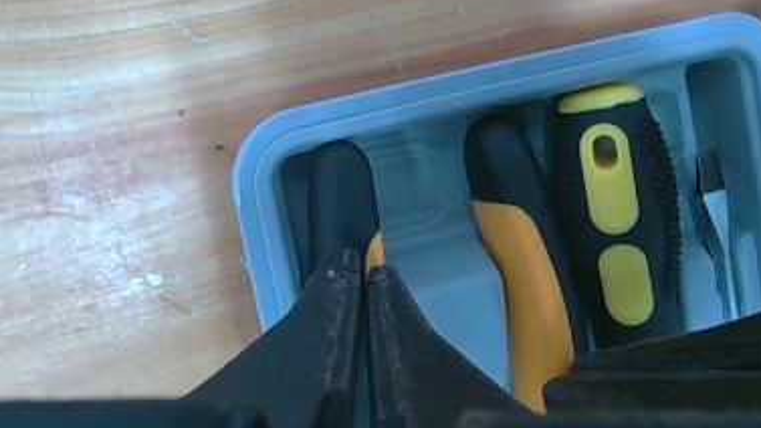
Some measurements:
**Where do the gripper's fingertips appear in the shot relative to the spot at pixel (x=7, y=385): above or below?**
above

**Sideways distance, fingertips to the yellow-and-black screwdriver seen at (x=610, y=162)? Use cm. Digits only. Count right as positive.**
5.0

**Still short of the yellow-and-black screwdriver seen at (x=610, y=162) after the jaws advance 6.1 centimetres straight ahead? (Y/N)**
N

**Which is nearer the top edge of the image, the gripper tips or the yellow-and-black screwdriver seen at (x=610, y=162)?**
the yellow-and-black screwdriver seen at (x=610, y=162)

